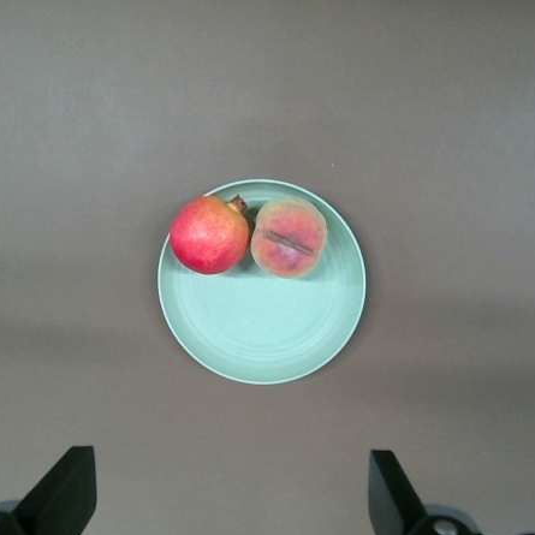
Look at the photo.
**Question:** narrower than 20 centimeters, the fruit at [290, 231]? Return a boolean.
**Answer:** true

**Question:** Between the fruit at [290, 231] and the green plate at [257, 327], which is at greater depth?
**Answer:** the green plate

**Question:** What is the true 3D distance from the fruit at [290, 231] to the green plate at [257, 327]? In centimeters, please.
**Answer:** 14.1 centimeters

